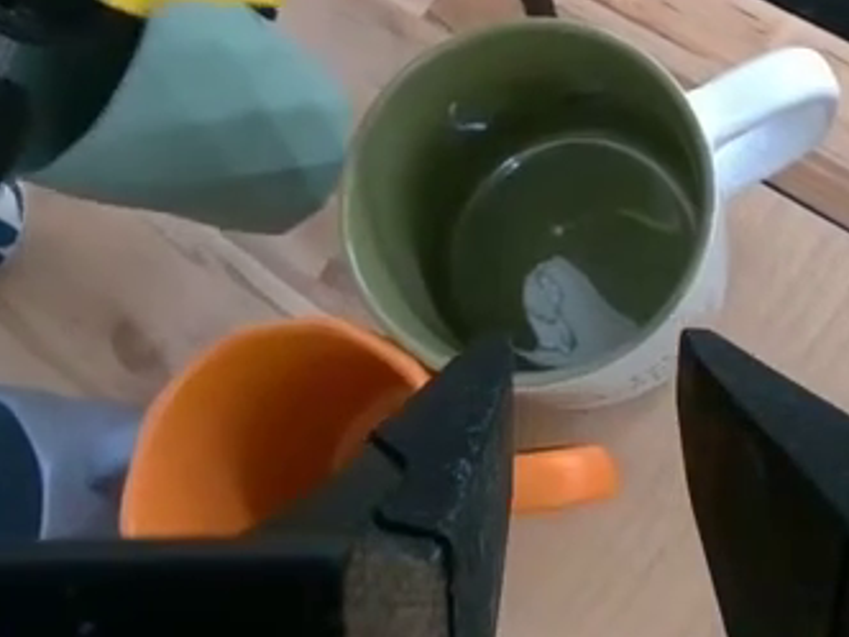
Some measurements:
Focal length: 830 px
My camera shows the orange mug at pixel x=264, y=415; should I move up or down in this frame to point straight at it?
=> down
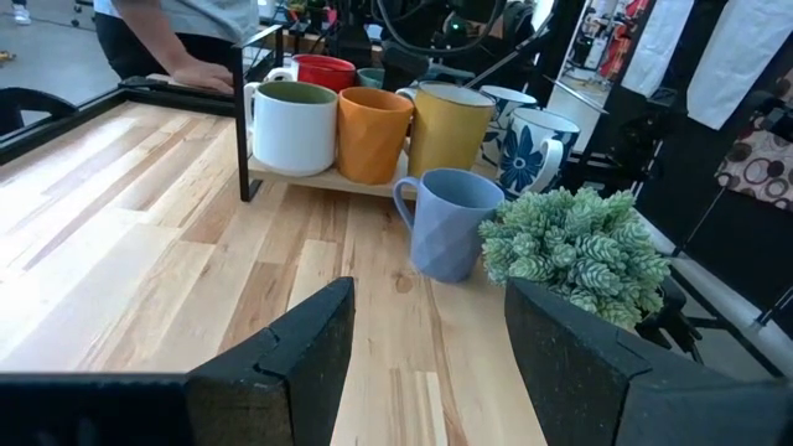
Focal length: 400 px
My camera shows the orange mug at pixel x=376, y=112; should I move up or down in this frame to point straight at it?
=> up
